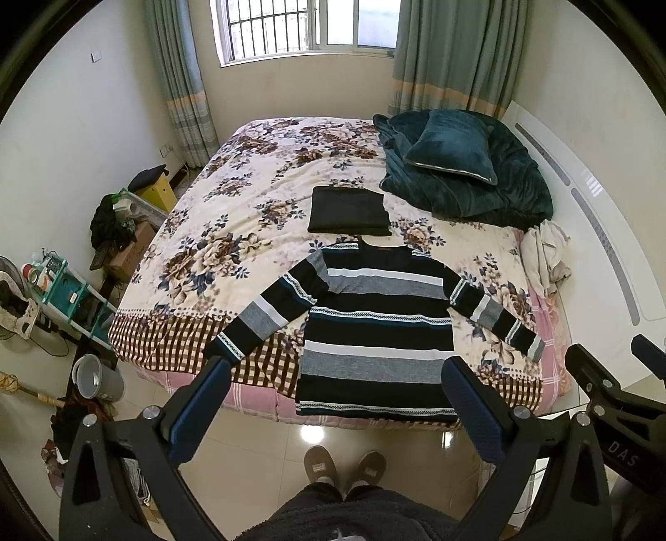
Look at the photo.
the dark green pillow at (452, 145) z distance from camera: 89 centimeters
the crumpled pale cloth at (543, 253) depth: 80 centimeters
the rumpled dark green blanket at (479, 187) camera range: 88 centimeters
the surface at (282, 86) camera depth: 148 centimeters
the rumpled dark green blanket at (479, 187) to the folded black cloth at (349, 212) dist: 56 centimeters
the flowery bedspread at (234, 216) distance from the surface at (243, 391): 69 centimeters
